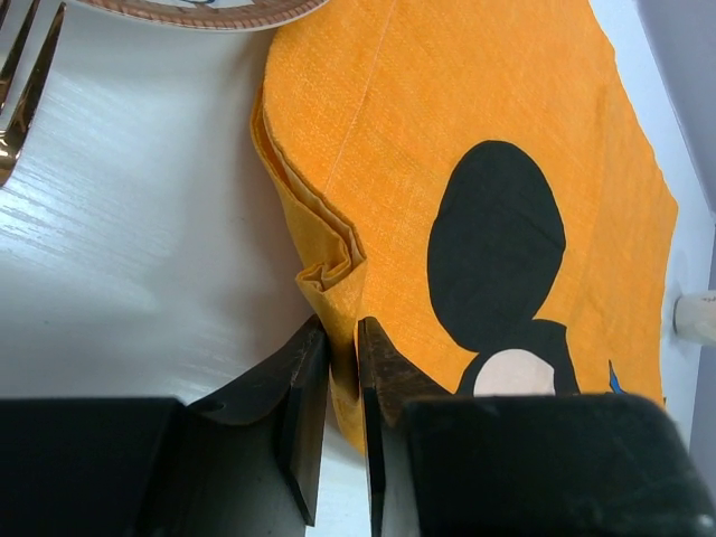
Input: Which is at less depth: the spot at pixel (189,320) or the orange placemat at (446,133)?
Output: It looks like the spot at pixel (189,320) is nearer.
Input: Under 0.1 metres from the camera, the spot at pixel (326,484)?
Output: no
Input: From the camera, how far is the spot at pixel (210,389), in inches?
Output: It's roughly 6.5 inches from the lens.
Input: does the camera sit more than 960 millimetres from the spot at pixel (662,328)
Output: no
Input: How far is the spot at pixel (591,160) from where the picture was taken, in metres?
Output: I'd estimate 0.400 metres.
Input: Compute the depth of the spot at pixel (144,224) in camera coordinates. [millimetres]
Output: Roughly 149 millimetres from the viewpoint.
